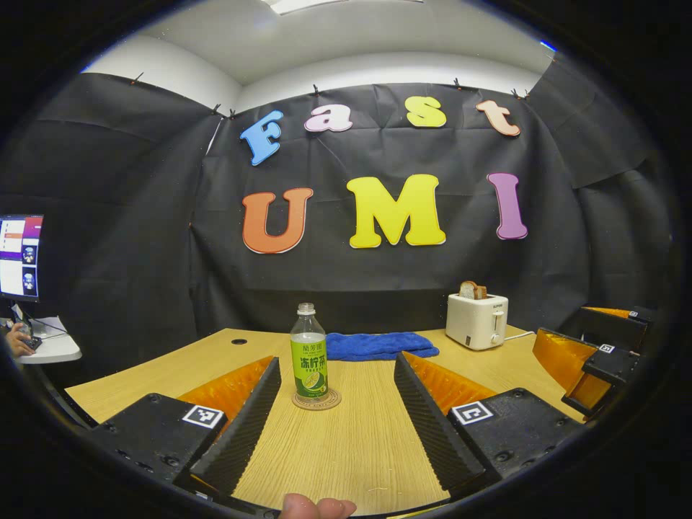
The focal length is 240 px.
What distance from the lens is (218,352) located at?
51.1cm

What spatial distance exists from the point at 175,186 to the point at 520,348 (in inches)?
55.67

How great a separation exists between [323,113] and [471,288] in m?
1.044

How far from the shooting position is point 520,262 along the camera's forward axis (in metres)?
0.680

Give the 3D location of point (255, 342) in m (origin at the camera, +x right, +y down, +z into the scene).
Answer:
(-0.282, 0.294, 0.640)

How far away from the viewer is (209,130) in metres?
0.912

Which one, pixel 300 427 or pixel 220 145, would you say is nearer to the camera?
pixel 300 427

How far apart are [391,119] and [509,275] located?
0.871 m

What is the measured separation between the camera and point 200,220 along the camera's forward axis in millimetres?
849

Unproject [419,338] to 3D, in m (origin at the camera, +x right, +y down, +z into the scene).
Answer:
(0.207, 0.248, 0.586)

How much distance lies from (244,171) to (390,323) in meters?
0.935

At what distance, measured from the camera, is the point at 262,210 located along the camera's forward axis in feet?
2.757

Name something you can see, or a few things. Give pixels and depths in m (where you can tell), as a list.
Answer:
- round coaster (322,404): 0.313 m
- monitor (13,256)

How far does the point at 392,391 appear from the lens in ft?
1.176

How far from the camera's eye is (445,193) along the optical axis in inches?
29.69

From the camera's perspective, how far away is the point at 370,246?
30.18 inches

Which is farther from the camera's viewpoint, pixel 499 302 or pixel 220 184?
pixel 220 184

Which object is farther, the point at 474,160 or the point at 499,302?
the point at 474,160
